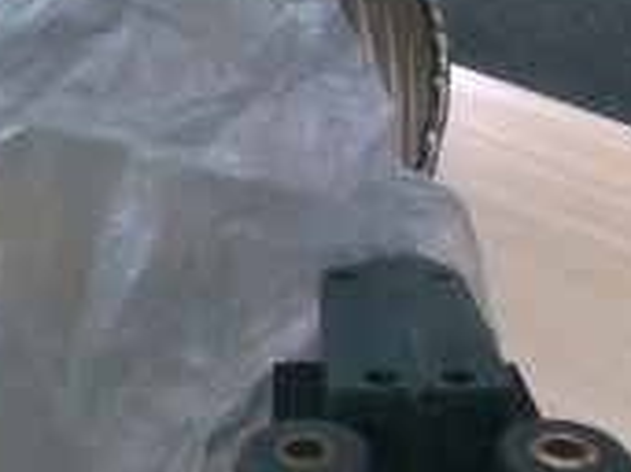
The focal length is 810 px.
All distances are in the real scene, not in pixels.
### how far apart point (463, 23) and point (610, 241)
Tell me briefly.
approx 127.2 cm

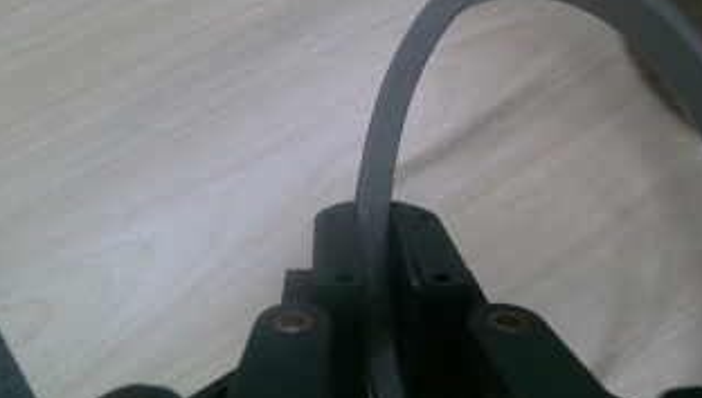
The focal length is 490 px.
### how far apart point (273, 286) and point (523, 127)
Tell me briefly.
approx 14.9 cm

